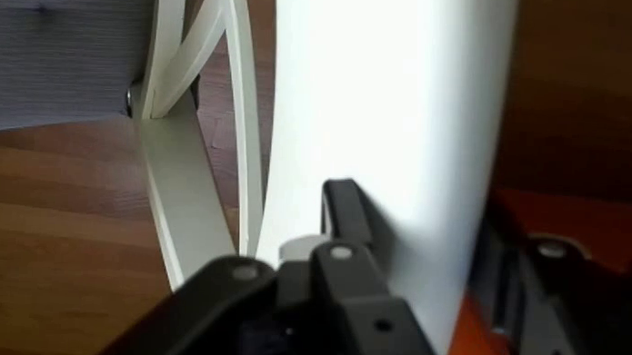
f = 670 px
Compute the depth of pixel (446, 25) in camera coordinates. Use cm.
12.3 centimetres.
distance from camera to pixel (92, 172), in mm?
1148 millimetres.
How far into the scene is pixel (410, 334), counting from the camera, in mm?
97 millimetres.
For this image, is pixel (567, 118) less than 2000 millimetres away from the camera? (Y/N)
Y.
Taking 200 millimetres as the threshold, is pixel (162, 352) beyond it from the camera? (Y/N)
N.
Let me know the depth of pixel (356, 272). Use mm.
121 millimetres.
